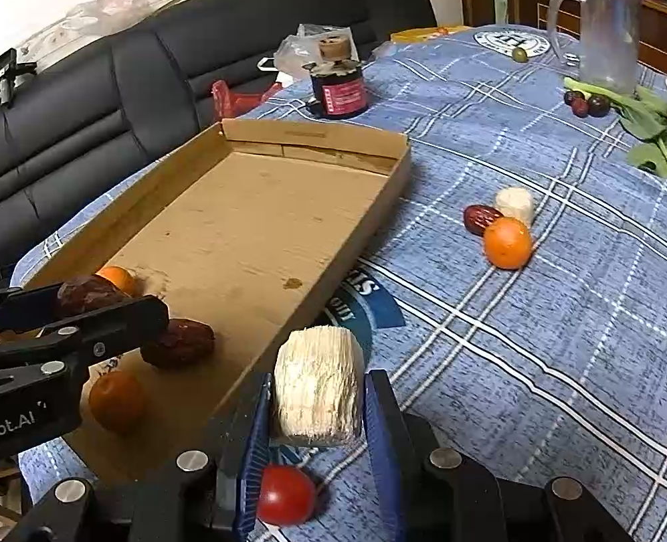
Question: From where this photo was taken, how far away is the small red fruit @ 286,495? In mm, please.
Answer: Roughly 154 mm

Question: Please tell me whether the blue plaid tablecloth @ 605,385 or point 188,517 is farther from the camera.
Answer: The blue plaid tablecloth @ 605,385

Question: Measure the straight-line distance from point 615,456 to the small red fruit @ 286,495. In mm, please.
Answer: Roughly 161 mm

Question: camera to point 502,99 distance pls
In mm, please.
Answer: Roughly 410 mm

